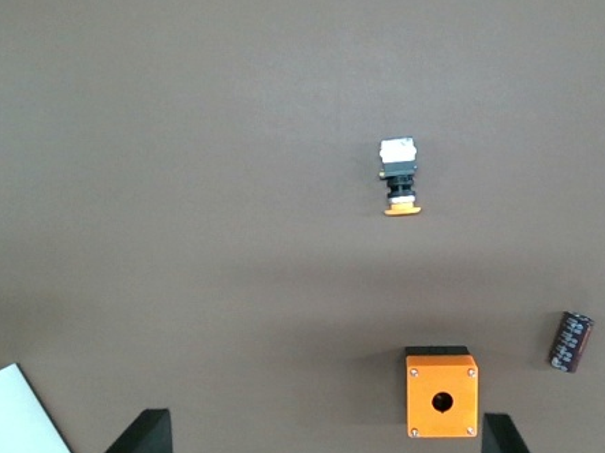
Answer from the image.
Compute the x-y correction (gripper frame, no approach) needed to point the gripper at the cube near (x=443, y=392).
Right by 3.6 in; down by 5.7 in

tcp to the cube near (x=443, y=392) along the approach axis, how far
14.3 in

